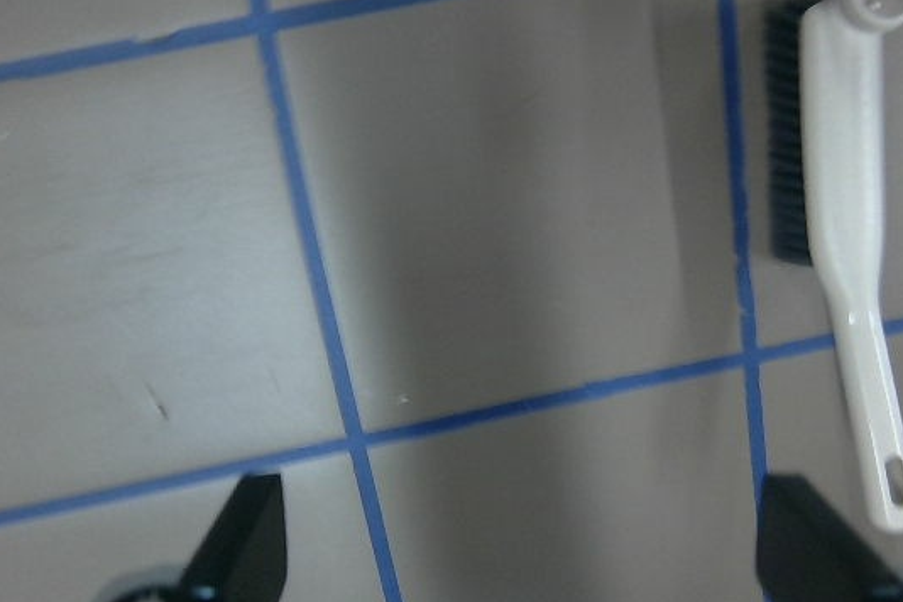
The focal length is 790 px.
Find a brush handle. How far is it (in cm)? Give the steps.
Location: (842, 54)
Edge pixels: (834, 0), (875, 523)
Apparent size = √((875 − 834)² + (523 − 0)²) = 525 px
Physical size ≈ 26.7 cm
Distance from the camera = focal length × physical size / apparent size = 790 × 26.7 / 525 = 40.2 cm
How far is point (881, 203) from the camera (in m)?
0.40
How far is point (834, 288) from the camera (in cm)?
41.1
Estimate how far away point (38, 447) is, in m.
0.44
